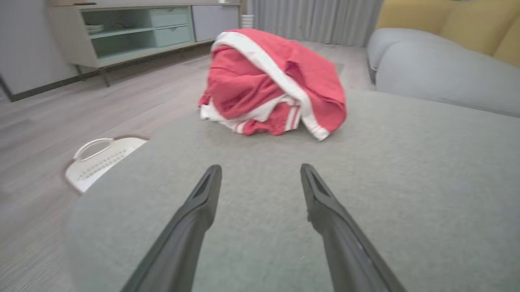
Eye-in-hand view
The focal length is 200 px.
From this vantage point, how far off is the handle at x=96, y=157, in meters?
~0.620 meters.
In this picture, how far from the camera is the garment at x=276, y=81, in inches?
~9.4 inches.
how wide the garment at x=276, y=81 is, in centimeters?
~18.0 centimeters.
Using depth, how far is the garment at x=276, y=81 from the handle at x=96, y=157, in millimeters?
~668 millimeters.
